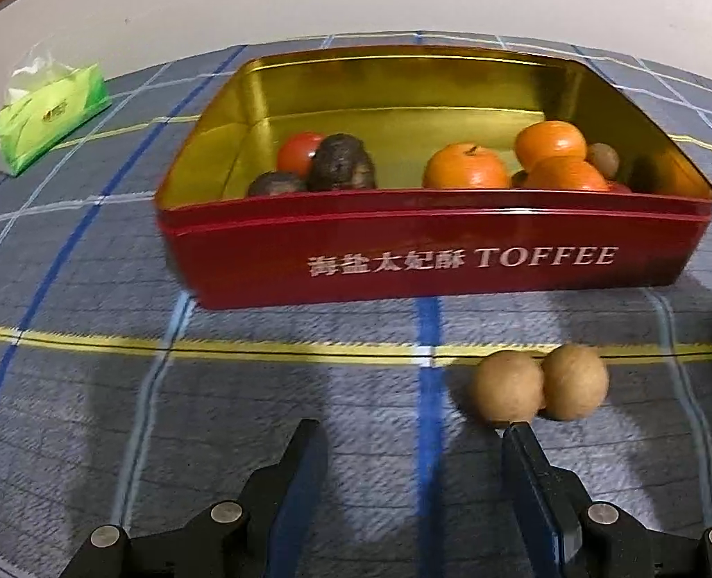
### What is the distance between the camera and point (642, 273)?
6.2 in

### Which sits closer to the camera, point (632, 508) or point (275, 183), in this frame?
point (632, 508)

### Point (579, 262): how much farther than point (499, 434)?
1.1 in

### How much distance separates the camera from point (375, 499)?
4.6 in

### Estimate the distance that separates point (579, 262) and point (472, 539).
4.4 in

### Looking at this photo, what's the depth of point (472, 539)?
4.1 in

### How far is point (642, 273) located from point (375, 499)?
5.8 in

